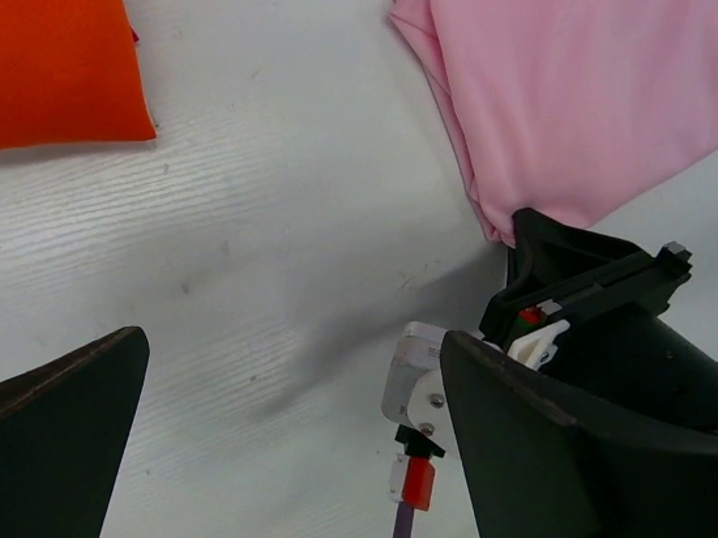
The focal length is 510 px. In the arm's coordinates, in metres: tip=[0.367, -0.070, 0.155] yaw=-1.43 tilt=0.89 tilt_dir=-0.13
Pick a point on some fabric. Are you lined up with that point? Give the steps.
Fabric: at (17, 56)
Going straight down, the gripper lands at: (225, 304)
Gap right in the picture: about -0.086 m
Gap up in the picture: about 0.098 m
Picture right, in the arm's axes = (cos(yaw), sin(yaw)) = (cos(-1.43), sin(-1.43)) = (0.140, -0.990)
Picture up, in the arm's axes = (-sin(yaw), cos(yaw)) = (0.990, 0.140)
Move = gap right * picture right + gap up * picture up = -0.086 * (0.140, -0.990) + 0.098 * (0.990, 0.140) = (0.085, 0.099) m
Goal = tip + move = (0.367, -0.070) + (0.085, 0.099) = (0.452, 0.029) m
Distance to move = sqrt(0.085^2 + 0.099^2) = 0.130 m
Lined up (within 0.02 m)? 0.130 >= 0.02, so no
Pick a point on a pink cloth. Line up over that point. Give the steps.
Pink cloth: at (582, 73)
Going straight down, the gripper lands at: (225, 304)
Gap right in the picture: about 0.219 m
Gap up in the picture: about 0.141 m
Picture right, in the arm's axes = (cos(yaw), sin(yaw)) = (cos(-1.43), sin(-1.43)) = (0.140, -0.990)
Picture up, in the arm's axes = (-sin(yaw), cos(yaw)) = (0.990, 0.140)
Move = gap right * picture right + gap up * picture up = 0.219 * (0.140, -0.990) + 0.141 * (0.990, 0.140) = (0.170, -0.197) m
Goal = tip + move = (0.367, -0.070) + (0.170, -0.197) = (0.537, -0.267) m
Distance to move = sqrt(0.170^2 + (-0.197)^2) = 0.260 m
Lined up before the move (within 0.02 m)? 0.260 >= 0.02, so no
